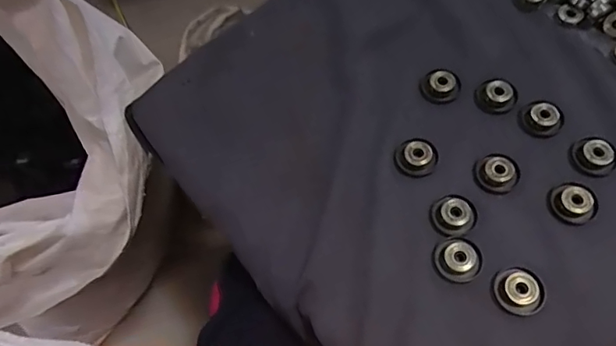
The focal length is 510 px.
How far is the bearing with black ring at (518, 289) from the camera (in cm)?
34.6
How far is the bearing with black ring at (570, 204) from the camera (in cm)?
37.0
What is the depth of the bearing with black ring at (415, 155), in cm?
39.9
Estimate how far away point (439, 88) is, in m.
0.422
